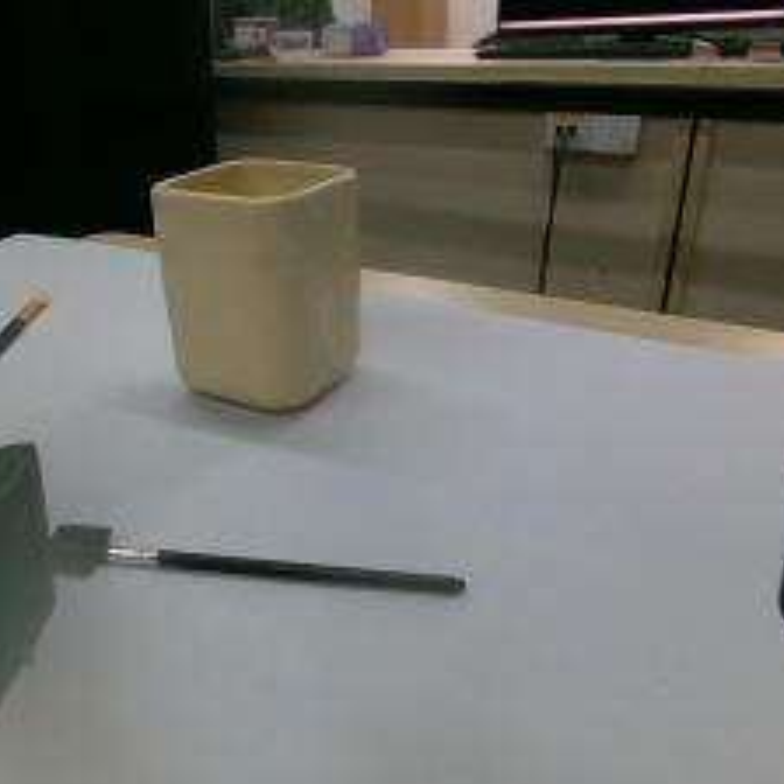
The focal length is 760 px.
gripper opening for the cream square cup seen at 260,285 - 0.10 m
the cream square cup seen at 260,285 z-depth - 0.35 m
